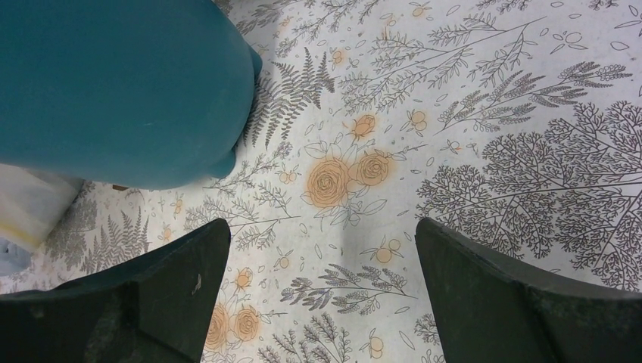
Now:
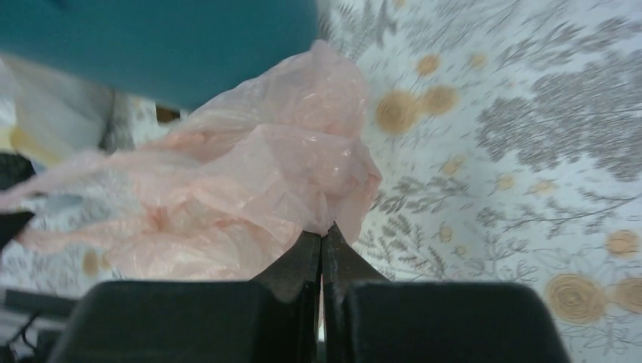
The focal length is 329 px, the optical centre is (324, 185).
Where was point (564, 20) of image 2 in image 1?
[519, 67]
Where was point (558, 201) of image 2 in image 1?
hidden
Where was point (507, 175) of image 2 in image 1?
hidden
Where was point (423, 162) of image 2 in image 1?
[354, 245]
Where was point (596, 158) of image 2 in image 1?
[574, 252]
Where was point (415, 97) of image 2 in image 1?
[348, 164]
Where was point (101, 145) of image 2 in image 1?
[69, 209]
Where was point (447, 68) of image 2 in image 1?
[385, 129]
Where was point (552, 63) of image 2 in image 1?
[507, 121]
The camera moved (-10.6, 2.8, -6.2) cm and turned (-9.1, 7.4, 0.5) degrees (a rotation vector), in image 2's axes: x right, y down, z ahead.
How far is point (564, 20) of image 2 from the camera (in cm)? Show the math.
In image 1: (519, 67)
Lens distortion: small
Corrected for the turn = (519, 67) rotated by (9.1, -7.4, -0.5) degrees = (475, 13)
Disparity in x = 475 − 564 = -89 px
Pixels from centre = 475 − 324 = 151 px
Depth = (focal length × move right − pixels from centre × move ahead) ÷ disparity = (329 × (-10.6) − 151 × (-6.2)) ÷ (-89) = (-3487.4 − (-936.2)) ÷ (-89) = -2551.2 ÷ (-89) = 28.7 cm
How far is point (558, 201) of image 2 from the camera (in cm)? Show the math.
In image 1: hidden, so can't triangulate
Depth by eye ≈ 26.9 cm
